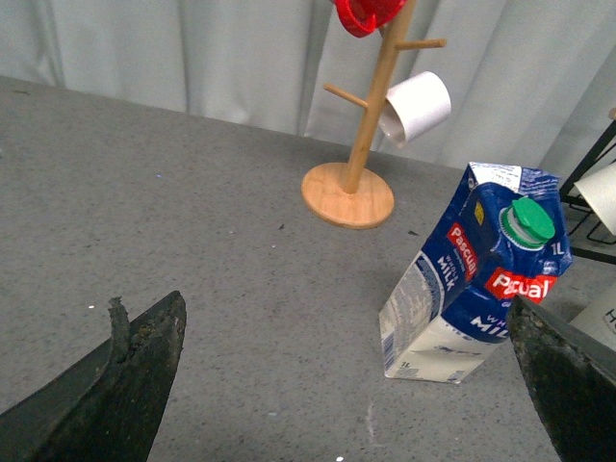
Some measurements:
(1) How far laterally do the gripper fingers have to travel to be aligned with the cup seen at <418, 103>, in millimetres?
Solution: 116 millimetres right.
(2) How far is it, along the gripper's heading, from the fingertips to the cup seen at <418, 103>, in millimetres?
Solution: 372 millimetres.
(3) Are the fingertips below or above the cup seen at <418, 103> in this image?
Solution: Below.
